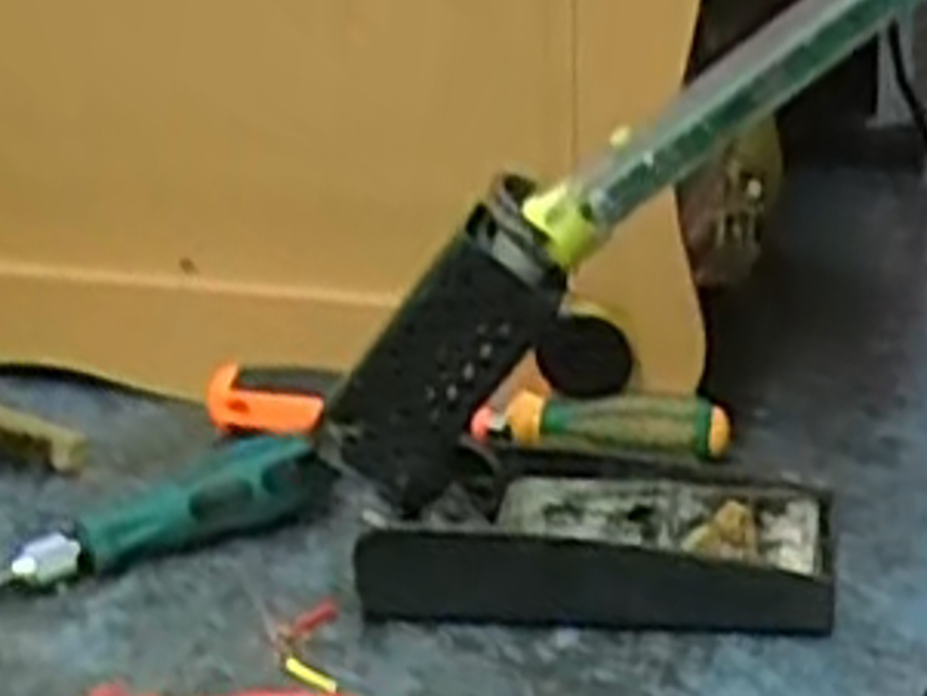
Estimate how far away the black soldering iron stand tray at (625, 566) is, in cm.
62.3
